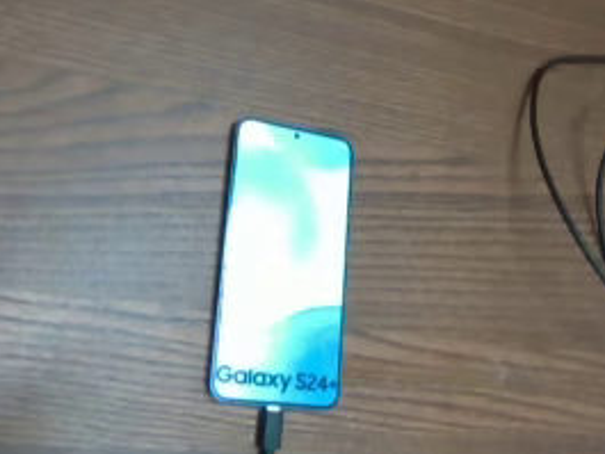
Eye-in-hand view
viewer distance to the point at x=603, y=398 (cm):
51
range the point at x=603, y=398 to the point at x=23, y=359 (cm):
37
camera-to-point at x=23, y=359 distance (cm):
36
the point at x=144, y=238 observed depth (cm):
40
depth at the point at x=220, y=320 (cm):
40
